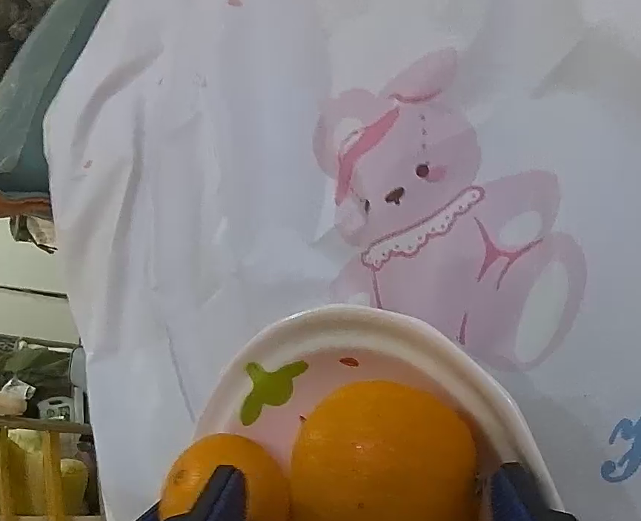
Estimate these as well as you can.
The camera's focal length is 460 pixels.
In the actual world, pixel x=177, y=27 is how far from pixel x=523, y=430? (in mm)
505
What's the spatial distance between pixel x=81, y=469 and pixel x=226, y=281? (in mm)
1811
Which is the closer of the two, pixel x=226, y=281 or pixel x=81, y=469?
pixel x=226, y=281
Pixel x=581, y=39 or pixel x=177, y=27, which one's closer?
pixel x=581, y=39
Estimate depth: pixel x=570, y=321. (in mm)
116
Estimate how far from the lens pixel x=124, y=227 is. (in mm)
361
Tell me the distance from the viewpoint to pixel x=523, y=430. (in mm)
107
